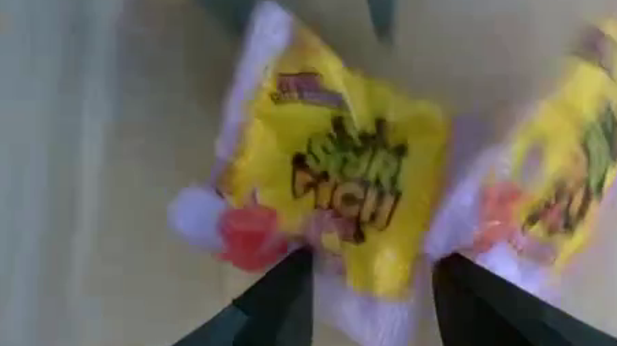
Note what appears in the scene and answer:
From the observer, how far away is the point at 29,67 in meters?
0.155

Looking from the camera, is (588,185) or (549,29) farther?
(549,29)

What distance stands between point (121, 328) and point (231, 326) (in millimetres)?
85

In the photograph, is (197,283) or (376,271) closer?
(376,271)

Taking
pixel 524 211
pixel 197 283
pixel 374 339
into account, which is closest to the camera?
pixel 524 211

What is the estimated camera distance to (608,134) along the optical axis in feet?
0.325

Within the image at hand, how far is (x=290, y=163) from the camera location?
4.34 inches

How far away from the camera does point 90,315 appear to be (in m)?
0.137

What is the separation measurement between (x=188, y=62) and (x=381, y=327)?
0.350ft

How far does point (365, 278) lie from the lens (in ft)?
0.361

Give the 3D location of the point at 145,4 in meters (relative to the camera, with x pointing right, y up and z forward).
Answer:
(-0.056, 0.058, 0.160)

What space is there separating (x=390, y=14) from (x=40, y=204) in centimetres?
13.3

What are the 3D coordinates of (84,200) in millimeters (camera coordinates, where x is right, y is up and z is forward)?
(-71, -9, 145)

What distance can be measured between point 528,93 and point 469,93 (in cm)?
2.1

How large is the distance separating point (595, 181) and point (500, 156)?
0.099ft

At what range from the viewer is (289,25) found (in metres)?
0.115

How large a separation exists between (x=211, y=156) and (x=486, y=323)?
0.102 metres

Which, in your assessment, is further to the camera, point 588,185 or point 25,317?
point 25,317

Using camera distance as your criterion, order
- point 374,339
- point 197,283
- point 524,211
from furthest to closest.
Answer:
point 197,283
point 374,339
point 524,211

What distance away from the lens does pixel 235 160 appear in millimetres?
109

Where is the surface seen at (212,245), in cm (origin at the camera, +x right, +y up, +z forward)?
(-2.3, -1.7, 10.7)

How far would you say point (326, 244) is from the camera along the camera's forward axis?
4.24 inches

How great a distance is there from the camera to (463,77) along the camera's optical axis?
153mm
